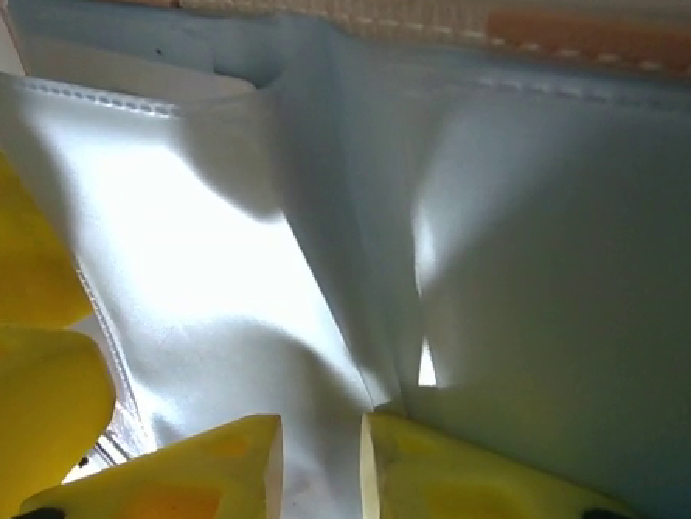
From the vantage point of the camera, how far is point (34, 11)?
97 mm

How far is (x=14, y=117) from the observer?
0.09 meters

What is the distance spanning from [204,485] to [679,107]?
0.200 feet

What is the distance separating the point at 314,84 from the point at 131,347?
0.07m

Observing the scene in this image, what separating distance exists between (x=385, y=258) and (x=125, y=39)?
50mm

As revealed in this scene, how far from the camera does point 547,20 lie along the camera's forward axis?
0.05m

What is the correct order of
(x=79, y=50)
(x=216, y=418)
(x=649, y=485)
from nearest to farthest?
(x=649, y=485), (x=79, y=50), (x=216, y=418)

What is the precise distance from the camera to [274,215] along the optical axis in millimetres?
75

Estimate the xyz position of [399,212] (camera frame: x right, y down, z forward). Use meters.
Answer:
(0.006, -0.005, 0.064)

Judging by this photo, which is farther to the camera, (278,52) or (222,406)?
(222,406)

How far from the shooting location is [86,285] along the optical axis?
110 millimetres

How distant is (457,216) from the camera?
0.06 metres

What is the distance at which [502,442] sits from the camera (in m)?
0.07

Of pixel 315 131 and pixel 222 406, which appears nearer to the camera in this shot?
pixel 315 131

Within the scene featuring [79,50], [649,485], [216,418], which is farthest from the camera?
[216,418]

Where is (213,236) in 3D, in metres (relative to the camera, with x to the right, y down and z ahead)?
(-0.019, -0.003, 0.085)

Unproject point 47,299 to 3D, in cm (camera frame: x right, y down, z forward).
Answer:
(-5.6, 0.7, 11.1)

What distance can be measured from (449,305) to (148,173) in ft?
0.15

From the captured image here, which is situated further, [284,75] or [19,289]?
[19,289]

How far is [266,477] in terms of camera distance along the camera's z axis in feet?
0.24

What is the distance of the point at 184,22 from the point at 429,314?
4.6 cm

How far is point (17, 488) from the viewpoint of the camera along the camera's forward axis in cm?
7.4
